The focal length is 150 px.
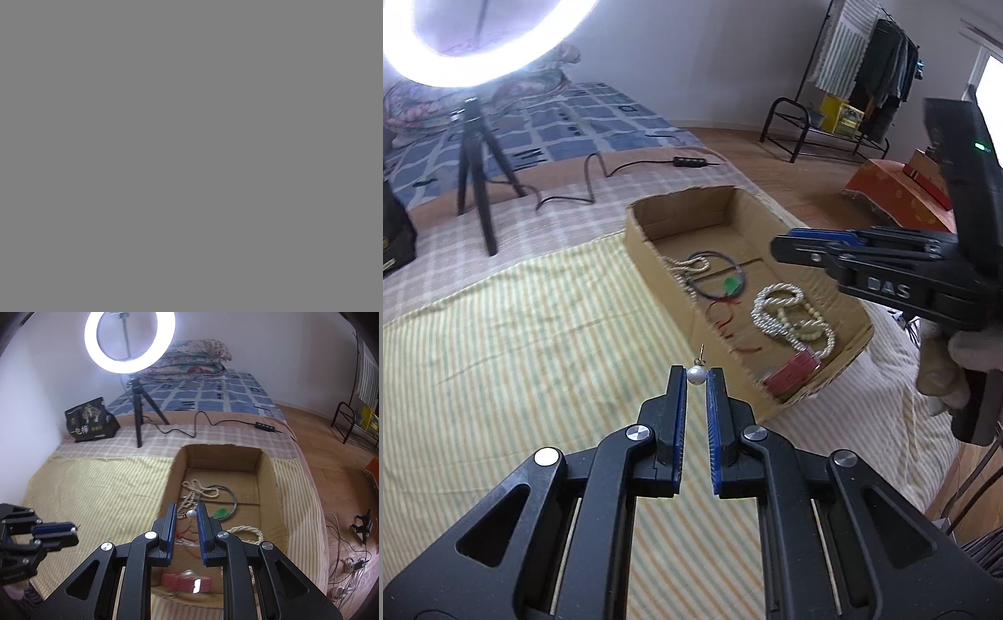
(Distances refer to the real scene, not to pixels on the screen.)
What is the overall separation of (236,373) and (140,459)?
125.1 cm

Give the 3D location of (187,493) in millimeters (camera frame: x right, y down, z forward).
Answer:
(2, 45, 274)

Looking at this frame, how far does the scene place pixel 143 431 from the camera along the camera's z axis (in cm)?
45.2

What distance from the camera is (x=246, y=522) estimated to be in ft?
0.732

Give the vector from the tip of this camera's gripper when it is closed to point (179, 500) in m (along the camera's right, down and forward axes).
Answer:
(-0.013, 0.020, 0.137)

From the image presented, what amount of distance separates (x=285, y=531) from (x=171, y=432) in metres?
0.385

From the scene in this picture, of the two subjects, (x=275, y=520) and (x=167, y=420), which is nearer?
(x=275, y=520)

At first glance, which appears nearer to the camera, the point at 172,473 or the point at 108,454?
the point at 172,473

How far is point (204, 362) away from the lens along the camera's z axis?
31.78 inches

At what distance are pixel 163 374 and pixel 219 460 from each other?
3.169 ft

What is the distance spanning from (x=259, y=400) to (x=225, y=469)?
1.833 ft

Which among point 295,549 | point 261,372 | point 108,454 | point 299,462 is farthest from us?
point 261,372

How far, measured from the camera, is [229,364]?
1128 mm

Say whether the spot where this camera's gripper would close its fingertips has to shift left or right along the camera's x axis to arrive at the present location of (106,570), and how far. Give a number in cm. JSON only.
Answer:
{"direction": "left", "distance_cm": 3.8}

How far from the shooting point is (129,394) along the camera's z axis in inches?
33.84

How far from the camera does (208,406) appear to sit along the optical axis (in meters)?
0.567

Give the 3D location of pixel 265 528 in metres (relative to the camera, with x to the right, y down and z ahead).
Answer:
(0.128, 0.096, 0.199)

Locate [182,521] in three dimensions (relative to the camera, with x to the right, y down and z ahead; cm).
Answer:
(-0.7, 8.8, 24.0)

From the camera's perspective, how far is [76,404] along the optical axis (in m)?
0.557

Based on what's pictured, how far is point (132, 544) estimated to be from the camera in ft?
0.227

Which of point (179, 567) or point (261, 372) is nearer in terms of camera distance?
point (179, 567)

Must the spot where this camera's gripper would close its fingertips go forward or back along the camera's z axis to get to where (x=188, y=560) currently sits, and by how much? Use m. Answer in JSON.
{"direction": "forward", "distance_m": 0.063}

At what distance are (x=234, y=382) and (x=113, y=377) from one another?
85.1 centimetres

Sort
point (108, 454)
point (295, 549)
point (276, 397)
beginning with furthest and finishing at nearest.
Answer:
1. point (276, 397)
2. point (108, 454)
3. point (295, 549)

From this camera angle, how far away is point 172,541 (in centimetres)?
8.0

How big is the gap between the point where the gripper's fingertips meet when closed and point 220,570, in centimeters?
13.1

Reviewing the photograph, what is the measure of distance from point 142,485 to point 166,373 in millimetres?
964
